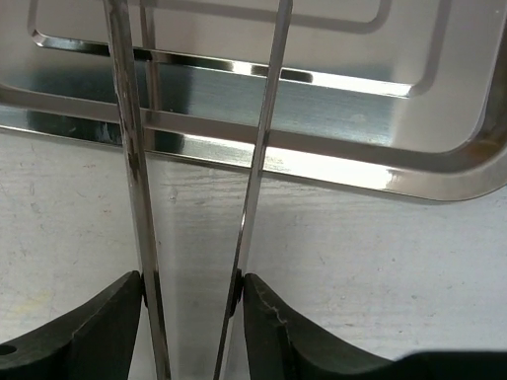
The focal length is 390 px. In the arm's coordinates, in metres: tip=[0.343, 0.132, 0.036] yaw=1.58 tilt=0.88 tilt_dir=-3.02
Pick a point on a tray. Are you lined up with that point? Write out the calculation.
Tray: pixel (398, 99)
Going straight down, the gripper lands at: (199, 277)
Error right in the picture ≈ 0.082 m
Error up in the picture ≈ 0.075 m
Picture right, in the arm's axes = (cos(yaw), sin(yaw)) = (cos(1.58), sin(1.58)) = (-0.009, 1.000)
Picture up, in the arm's axes = (-sin(yaw), cos(yaw)) = (-1.000, -0.009)
Move = error right × picture right + error up × picture up = 0.082 × (-0.009, 1.000) + 0.075 × (-1.000, -0.009) = (-0.076, 0.081) m
New position = tip + move = (0.343, 0.132) + (-0.076, 0.081) = (0.267, 0.213) m
Length of the move = √((-0.076)² + 0.081²) = 0.111 m
Lined up (within 0.02 m)? 0.111 ≥ 0.02, so no
